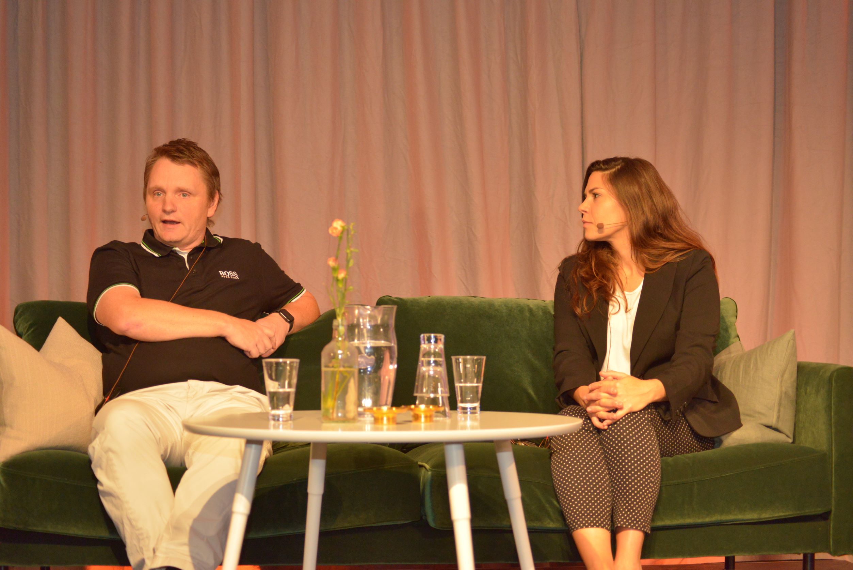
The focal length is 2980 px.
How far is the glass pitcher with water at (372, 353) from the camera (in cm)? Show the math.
Edges: (363, 305), (365, 417)
True span ≈ 23.9 cm
Span in the image = √((365 - 363)² + (417 - 305)²) = 112 px
Distance = focal length × true span / span in the image = 2980 × 23.9 / 112 = 635.9 cm
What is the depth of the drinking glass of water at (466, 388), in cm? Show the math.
Edges: (468, 355), (468, 414)
True span ≈ 12.6 cm
Span in the image = 414 - 355 = 59 px
Distance = focal length × true span / span in the image = 2980 × 12.6 / 59 = 636.4 cm
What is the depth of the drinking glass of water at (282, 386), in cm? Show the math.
Edges: (281, 358), (281, 421)
True span ≈ 13.3 cm
Span in the image = 421 - 358 = 63 px
Distance = focal length × true span / span in the image = 2980 × 13.3 / 63 = 629.1 cm
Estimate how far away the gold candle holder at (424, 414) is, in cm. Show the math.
Edges: (409, 406), (443, 408)
True span ≈ 7.3 cm
Span in the image = √((443 - 409)² + (408 - 406)²) = 34 px
Distance = focal length × true span / span in the image = 2980 × 7.3 / 34 = 639.8 cm
